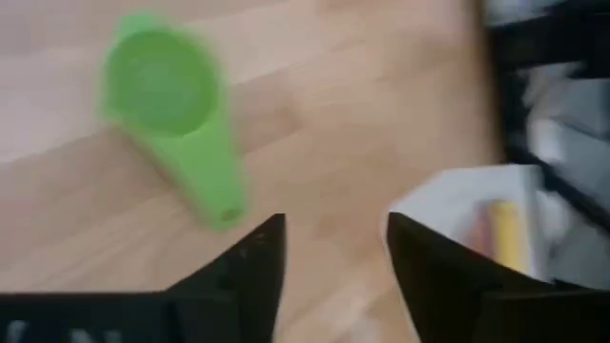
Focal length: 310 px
(1) Relative to my fingertips, how far to the side is the green measuring cup at [172, 109], in m?
Solution: About 0.091 m to the left.
(2) With 0.15 m more along my pointing direction, would I still be short of the green measuring cup at [172, 109]?
Solution: no
